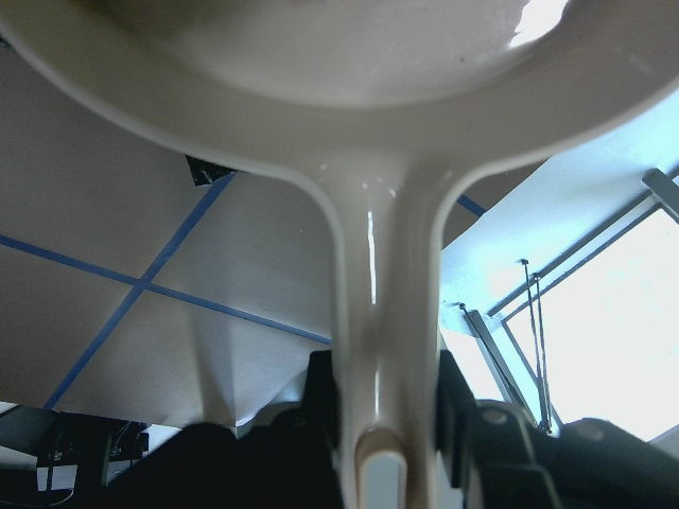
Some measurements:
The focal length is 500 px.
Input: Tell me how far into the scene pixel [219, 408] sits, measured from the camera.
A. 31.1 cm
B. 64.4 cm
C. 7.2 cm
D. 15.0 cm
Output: B
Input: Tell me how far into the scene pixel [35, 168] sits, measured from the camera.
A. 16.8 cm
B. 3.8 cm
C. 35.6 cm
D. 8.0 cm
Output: C
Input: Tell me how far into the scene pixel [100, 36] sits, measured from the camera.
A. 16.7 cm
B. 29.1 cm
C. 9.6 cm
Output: A
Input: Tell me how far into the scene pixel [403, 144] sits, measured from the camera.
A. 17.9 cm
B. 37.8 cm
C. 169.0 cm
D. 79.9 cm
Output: A
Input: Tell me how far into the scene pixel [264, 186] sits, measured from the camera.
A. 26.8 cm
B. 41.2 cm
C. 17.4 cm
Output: B
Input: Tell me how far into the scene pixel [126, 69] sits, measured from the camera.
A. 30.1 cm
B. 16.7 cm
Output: B
